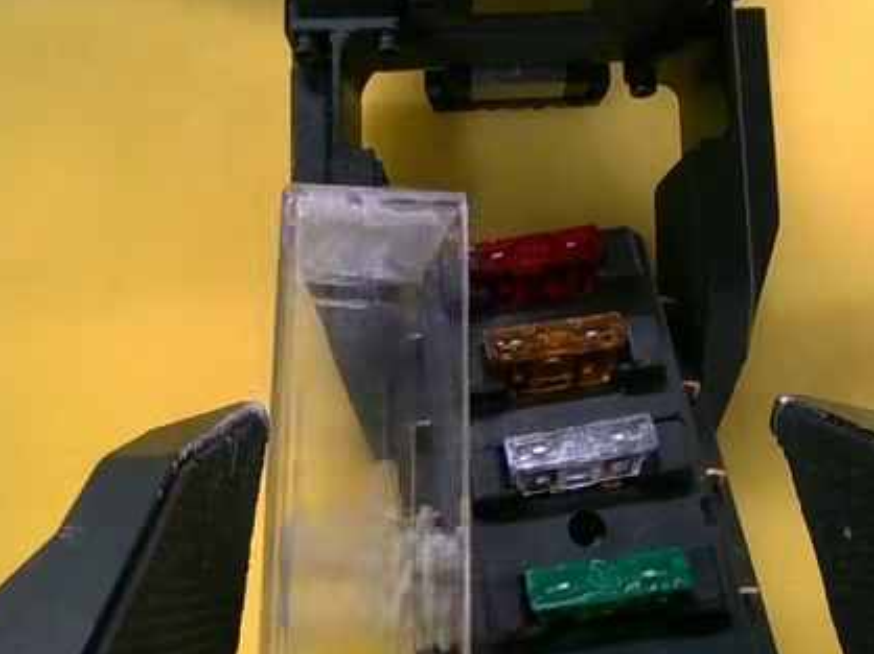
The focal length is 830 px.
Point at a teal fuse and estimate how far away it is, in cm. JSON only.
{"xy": [582, 590], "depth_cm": 10.3}
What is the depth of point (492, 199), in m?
0.164
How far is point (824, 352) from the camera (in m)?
0.148
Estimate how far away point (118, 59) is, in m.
0.178
